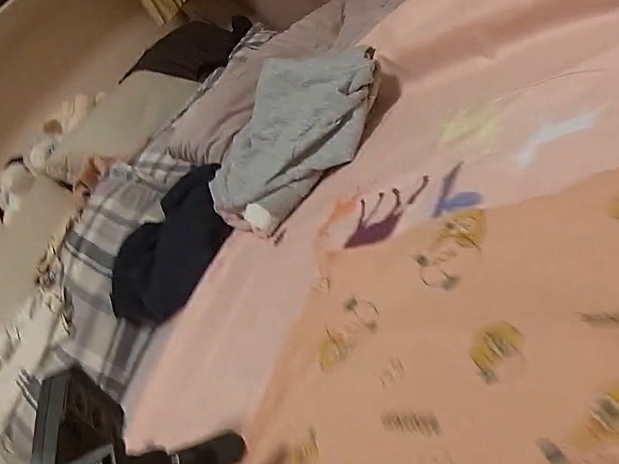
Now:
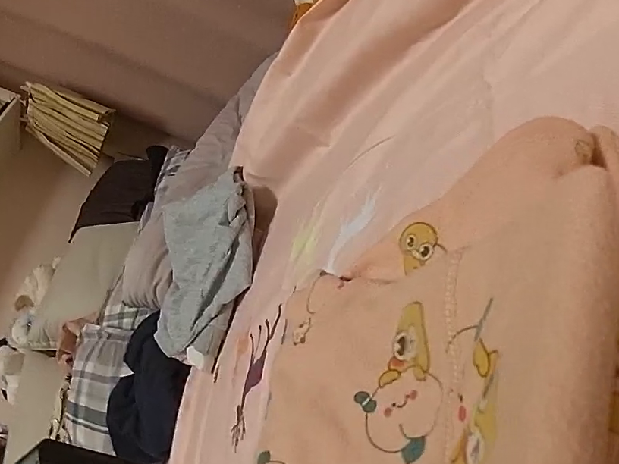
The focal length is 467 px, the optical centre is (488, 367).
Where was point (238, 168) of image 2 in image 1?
[370, 49]
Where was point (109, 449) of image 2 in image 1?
[106, 292]
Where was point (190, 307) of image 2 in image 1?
[267, 164]
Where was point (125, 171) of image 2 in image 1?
[200, 32]
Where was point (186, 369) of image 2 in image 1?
[228, 230]
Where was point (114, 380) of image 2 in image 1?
[133, 225]
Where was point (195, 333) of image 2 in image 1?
[267, 190]
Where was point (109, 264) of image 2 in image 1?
[156, 114]
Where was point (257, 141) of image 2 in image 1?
[410, 29]
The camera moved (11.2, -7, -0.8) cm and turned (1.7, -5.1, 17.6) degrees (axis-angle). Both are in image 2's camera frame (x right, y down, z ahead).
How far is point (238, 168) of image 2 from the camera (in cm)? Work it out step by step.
Match in image 1: (370, 49)
Lens distortion: too large to triangulate
Estimated depth ~ 51.6 cm
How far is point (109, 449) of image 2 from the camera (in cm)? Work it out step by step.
Match in image 1: (106, 292)
Lens distortion: too large to triangulate
Estimated depth ~ 67.1 cm
